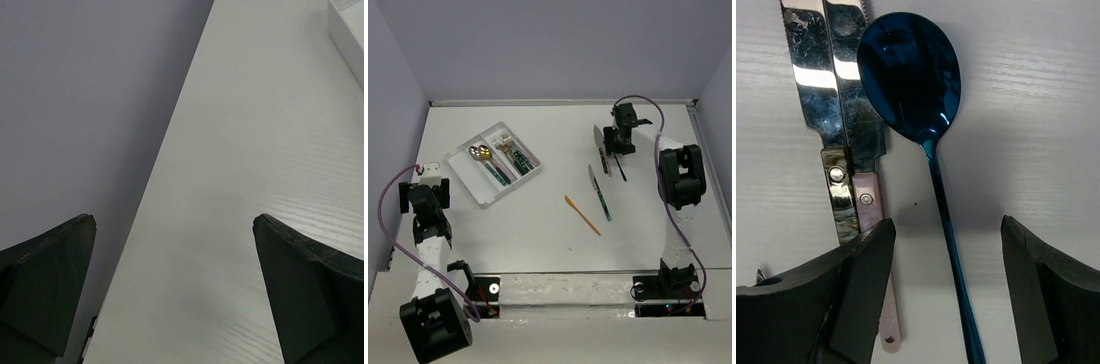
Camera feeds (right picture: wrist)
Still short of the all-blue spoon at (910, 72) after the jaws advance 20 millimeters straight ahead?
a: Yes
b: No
a: Yes

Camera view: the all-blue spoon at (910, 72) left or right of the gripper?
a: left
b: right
a: left

